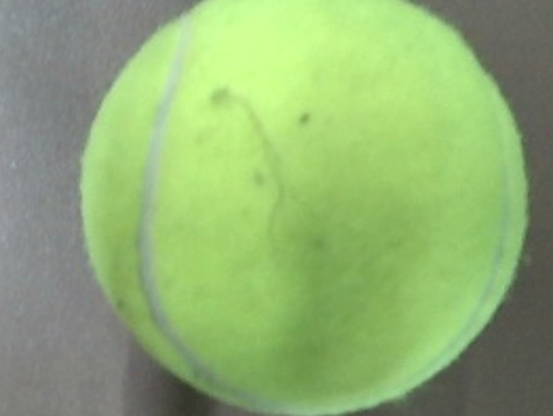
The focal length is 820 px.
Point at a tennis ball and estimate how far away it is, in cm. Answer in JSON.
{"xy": [300, 180], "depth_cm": 9.6}
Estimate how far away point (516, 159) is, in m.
0.105
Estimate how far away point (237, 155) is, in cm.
9.6
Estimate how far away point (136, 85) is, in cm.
10.2
